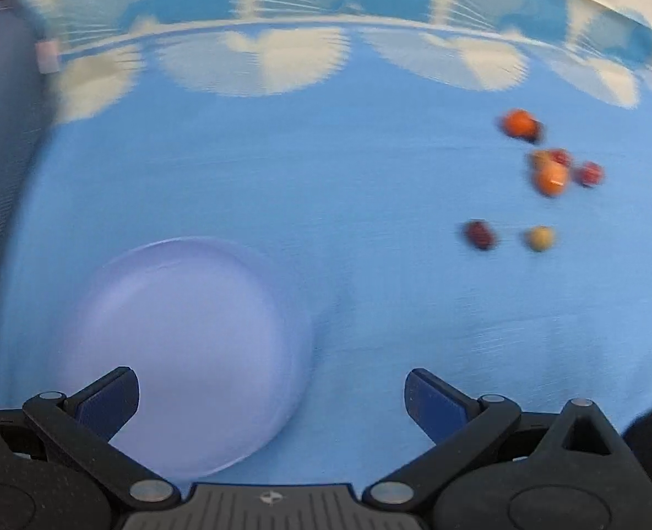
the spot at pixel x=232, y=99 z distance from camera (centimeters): 49
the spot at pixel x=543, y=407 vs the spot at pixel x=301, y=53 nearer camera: spot at pixel x=543, y=407
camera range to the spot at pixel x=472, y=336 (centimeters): 35
